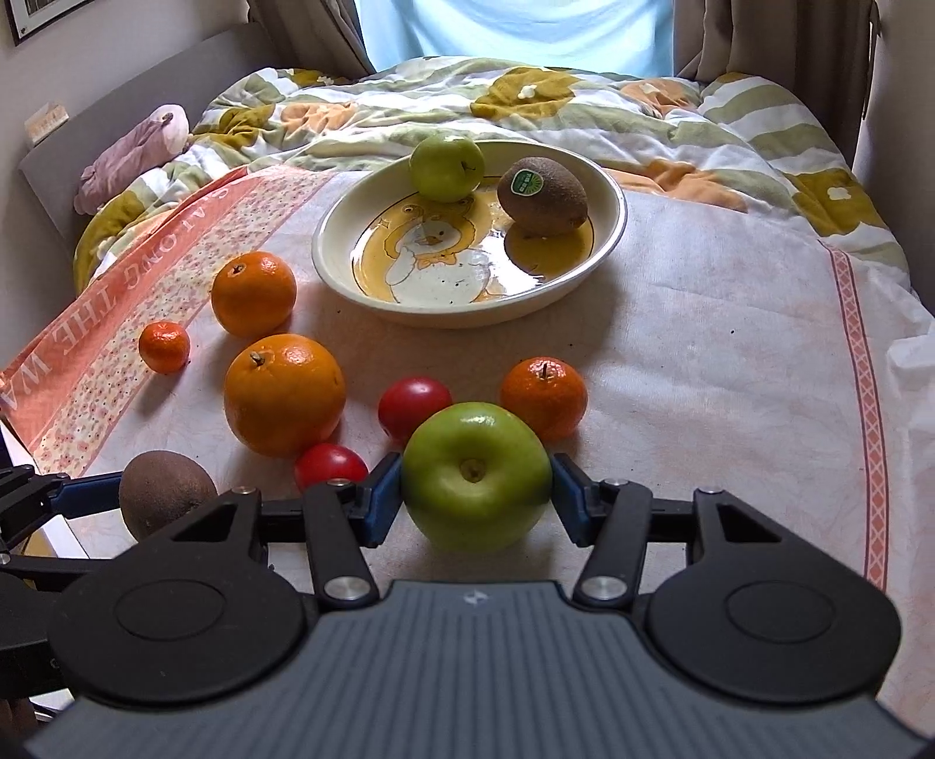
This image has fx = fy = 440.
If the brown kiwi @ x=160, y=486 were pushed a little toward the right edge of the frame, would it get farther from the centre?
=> no
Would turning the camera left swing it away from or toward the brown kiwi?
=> toward
